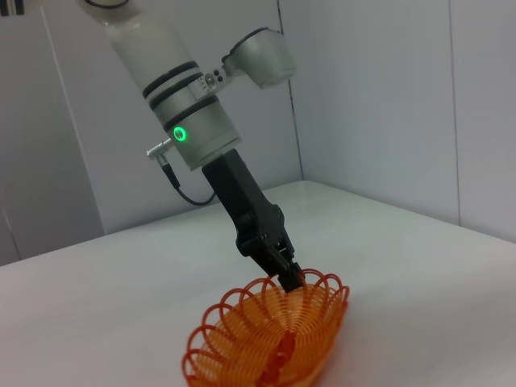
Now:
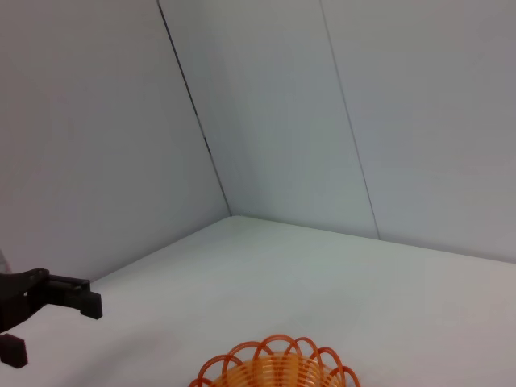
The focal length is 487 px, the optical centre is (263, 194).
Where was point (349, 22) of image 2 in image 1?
out of view
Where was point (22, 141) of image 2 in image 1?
[122, 73]
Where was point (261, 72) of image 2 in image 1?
[365, 37]
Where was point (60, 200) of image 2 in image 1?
[147, 135]
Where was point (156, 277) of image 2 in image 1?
[225, 224]
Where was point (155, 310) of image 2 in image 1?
[222, 253]
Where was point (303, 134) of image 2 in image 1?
[397, 106]
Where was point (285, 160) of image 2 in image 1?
[372, 131]
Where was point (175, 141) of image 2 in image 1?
[261, 97]
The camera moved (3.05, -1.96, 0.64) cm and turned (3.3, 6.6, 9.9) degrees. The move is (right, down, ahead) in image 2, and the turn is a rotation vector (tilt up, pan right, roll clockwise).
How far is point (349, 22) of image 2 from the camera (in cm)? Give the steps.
In image 1: out of view, so can't triangulate
Depth ≈ 55.1 cm
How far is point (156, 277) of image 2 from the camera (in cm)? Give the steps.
In image 1: (225, 224)
Lens distortion: small
With the camera's turn undone = (225, 224) rotated by (-3.3, -6.6, -9.9) degrees = (176, 264)
Disparity in x = 176 − 156 = 20 px
Pixels from centre = 176 − 263 = -87 px
Depth = (focal length × move right − pixels from centre × move ahead) ÷ disparity = (487 × 3.05 − (-87) × 0.64) ÷ 20 = (1485.35 − (-55.68)) ÷ 20 = 1541.03 ÷ 20 = 77.1 cm
